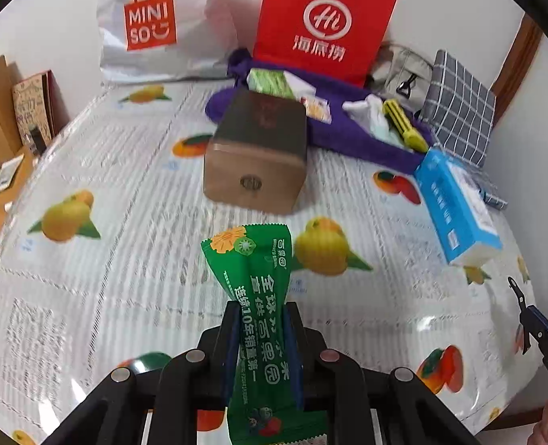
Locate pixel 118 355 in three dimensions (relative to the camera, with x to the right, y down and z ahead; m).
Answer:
(-0.107, 0.089, 0.126)

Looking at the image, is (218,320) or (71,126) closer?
(218,320)

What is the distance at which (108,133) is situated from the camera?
0.25m

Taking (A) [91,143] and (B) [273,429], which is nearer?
(B) [273,429]

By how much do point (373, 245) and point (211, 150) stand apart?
0.578 feet

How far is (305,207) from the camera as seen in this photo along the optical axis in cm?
24.4

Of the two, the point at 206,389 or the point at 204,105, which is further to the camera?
the point at 204,105

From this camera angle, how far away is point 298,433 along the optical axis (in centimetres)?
8.7

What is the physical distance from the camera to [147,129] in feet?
0.88

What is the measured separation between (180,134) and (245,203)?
0.14m

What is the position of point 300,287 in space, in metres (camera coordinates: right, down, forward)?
(0.021, 0.051, 0.190)

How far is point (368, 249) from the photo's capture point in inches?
9.06

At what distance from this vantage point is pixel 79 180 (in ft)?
0.66

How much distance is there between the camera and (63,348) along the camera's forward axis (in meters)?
0.11

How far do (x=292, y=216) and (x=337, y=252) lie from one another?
54 millimetres

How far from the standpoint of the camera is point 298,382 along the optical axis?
70mm

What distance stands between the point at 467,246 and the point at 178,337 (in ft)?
1.00

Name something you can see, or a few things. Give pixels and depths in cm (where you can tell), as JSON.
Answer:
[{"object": "brown box", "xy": [261, 161], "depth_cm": 18.2}, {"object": "green snack packet", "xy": [261, 309], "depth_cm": 12.0}, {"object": "white Miniso bag", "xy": [153, 29]}]
